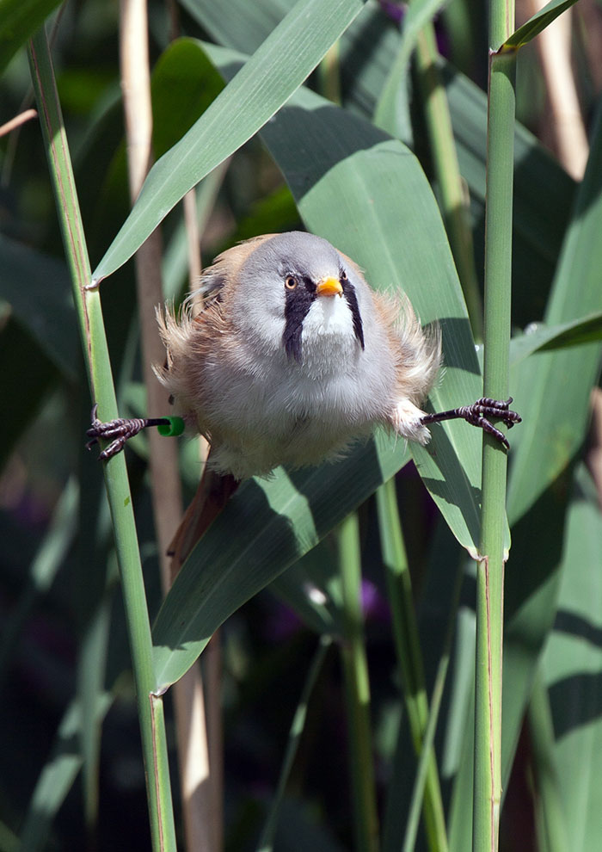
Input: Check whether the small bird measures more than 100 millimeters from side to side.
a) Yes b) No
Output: b)
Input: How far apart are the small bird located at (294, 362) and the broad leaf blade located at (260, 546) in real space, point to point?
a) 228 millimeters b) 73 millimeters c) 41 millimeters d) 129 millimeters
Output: c)
